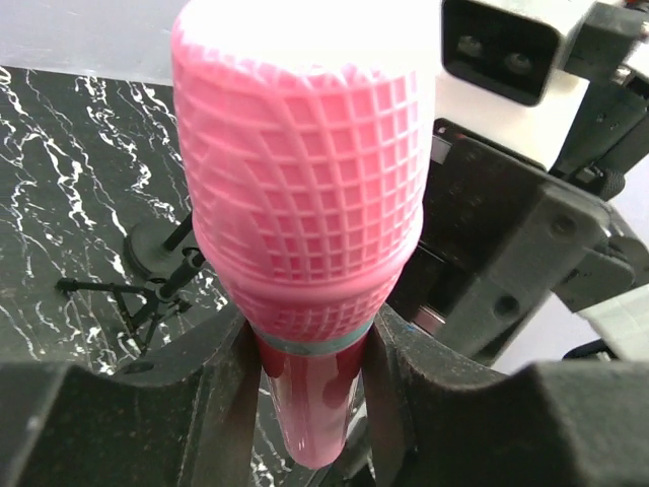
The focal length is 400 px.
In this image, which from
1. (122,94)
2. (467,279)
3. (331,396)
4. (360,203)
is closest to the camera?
(360,203)

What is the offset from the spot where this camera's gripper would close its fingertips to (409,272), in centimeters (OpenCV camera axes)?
(4.4, -0.6, 3.3)

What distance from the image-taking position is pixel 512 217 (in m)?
0.150

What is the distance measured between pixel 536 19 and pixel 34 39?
695 millimetres

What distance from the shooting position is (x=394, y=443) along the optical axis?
0.078 meters

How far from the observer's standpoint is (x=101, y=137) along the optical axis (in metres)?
0.622

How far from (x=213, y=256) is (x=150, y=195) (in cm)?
61.3

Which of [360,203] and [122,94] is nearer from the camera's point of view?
[360,203]

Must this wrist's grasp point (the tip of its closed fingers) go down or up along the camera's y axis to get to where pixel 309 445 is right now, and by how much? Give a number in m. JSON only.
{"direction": "down", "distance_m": 0.061}

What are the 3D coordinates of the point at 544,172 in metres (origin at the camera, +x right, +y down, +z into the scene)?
(0.084, -0.027, 0.147)

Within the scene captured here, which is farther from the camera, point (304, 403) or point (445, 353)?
point (304, 403)

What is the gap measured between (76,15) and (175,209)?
31.5 cm

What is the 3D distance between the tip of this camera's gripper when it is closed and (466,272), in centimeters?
6.7

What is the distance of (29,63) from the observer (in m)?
0.593

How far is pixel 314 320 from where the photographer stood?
7.8 centimetres

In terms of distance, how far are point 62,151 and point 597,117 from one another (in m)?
0.622

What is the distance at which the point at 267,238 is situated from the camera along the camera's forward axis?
0.063 m

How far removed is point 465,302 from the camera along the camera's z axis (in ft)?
0.496

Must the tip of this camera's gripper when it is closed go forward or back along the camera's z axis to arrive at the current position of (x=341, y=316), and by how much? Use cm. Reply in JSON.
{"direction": "back", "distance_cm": 7.1}

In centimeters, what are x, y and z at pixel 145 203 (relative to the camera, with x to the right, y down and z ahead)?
(-26.5, -6.7, 61.2)

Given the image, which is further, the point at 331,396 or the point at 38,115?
the point at 38,115

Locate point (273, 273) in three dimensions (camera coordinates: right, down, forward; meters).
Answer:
(-0.007, 0.005, 0.068)

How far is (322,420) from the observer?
0.139 m

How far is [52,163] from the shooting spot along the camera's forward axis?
0.534 metres

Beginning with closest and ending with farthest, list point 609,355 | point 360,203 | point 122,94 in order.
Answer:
point 360,203 → point 609,355 → point 122,94

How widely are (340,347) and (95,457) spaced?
64mm

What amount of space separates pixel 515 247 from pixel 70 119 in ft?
2.191
